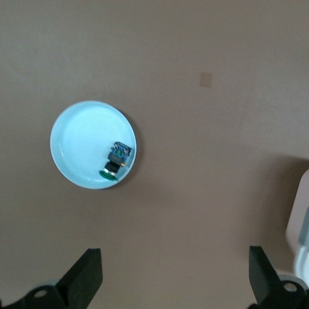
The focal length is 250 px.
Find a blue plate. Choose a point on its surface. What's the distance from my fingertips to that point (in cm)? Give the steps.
Where the fingertips would meet: at (176, 251), depth: about 16.4 cm
Blue plate: at (81, 135), depth: about 53.8 cm
Ahead = object depth - fingertip depth = 53.8 - 16.4 = 37.4 cm
Right of the fingertips: about -23.0 cm
Down from the fingertips: about -10.9 cm
Total distance = sqrt(ahead^2 + right^2 + down^2) = sqrt(37.4^2 + (-23.0)^2 + (-10.9)^2) = 45.2 cm
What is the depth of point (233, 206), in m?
0.545
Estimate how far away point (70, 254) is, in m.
0.575
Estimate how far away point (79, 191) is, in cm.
55.6
